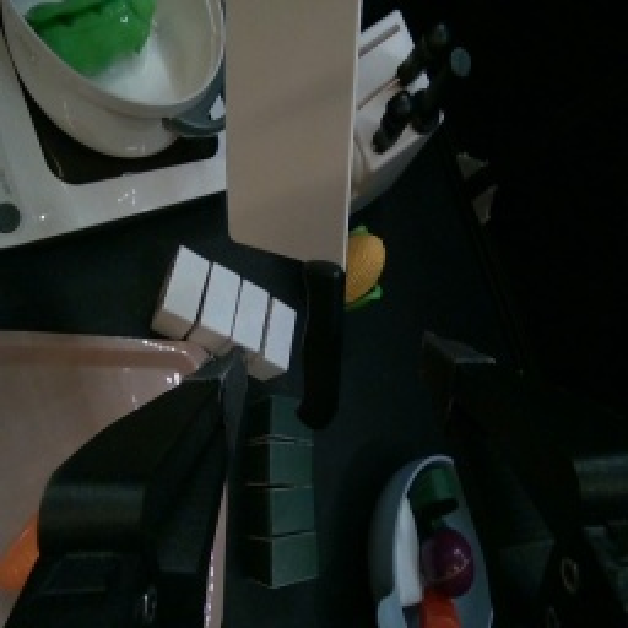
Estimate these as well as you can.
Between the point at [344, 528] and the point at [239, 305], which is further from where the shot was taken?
The point at [344, 528]
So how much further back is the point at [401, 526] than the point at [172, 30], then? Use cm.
4.3 centimeters
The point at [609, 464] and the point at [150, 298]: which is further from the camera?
The point at [150, 298]
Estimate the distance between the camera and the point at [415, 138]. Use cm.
28.5 centimeters
